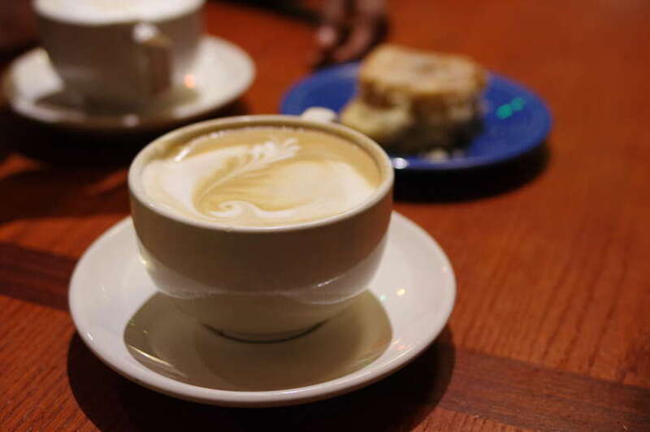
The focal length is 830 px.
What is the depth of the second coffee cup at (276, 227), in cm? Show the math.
Opposite edges: (131, 213), (392, 213)
Real span ≈ 11.2 cm
Span in pixels = 392 − 131 = 261 px
Depth = focal length × real span / span in pixels = 830 × 11.2 / 261 = 35.6 cm
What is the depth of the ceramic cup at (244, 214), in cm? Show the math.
Opposite edges: (130, 214), (392, 214)
Real span ≈ 11.2 cm
Span in pixels = 392 − 130 = 262 px
Depth = focal length × real span / span in pixels = 830 × 11.2 / 262 = 35.5 cm
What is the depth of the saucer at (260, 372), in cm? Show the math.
Opposite edges: (68, 306), (455, 301)
Real span ≈ 16.7 cm
Span in pixels = √((455 − 68)² + (306 − 301)²) = 387 px
Depth = focal length × real span / span in pixels = 830 × 16.7 / 387 = 35.8 cm
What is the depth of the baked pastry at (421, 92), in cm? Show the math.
Opposite edges: (340, 113), (481, 113)
Real span ≈ 8.7 cm
Span in pixels = 481 − 340 = 141 px
Depth = focal length × real span / span in pixels = 830 × 8.7 / 141 = 51.2 cm
